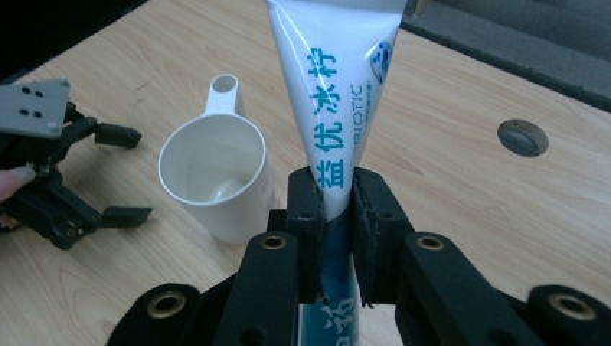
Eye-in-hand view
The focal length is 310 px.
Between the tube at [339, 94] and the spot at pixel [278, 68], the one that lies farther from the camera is the spot at pixel [278, 68].
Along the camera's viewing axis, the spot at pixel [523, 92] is 14 inches out.
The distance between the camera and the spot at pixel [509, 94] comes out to 14 inches.
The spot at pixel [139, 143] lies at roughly 14 inches from the camera.
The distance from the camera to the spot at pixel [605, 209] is 11 inches.
